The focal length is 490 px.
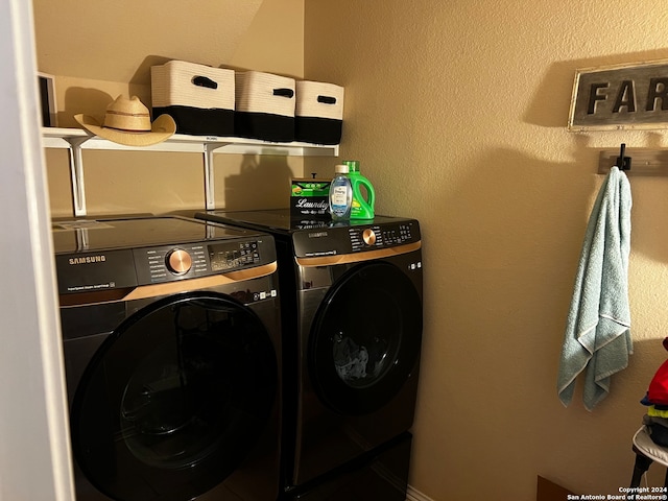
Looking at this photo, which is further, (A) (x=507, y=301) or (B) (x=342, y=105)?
(B) (x=342, y=105)

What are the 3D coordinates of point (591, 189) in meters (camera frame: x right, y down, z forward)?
(0.76, -0.18, 1.43)

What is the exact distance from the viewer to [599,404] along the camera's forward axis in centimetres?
148

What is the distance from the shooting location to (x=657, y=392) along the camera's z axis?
112 centimetres

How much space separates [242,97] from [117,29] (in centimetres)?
47

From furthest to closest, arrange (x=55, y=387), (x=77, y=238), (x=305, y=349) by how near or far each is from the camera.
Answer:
(x=305, y=349) → (x=77, y=238) → (x=55, y=387)

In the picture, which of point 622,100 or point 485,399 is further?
point 485,399

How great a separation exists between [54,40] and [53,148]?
1.14ft

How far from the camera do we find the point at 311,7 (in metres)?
2.22

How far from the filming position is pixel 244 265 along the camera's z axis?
4.39 ft

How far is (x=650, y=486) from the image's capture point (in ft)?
4.61

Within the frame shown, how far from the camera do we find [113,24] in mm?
1606

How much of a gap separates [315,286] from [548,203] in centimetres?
78

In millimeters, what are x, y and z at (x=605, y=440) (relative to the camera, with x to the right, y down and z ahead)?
(826, 579, 1479)

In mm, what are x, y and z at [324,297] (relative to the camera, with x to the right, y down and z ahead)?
(-31, 150, 1535)

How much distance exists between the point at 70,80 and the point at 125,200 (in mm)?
449

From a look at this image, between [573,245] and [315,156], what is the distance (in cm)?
124

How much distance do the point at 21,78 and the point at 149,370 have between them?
88 centimetres

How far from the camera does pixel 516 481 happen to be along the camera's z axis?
171 centimetres

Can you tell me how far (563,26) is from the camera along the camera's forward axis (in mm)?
1449

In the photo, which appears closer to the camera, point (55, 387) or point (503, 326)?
point (55, 387)

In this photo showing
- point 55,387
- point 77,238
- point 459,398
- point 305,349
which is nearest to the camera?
point 55,387

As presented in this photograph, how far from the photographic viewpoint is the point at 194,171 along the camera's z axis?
2018mm
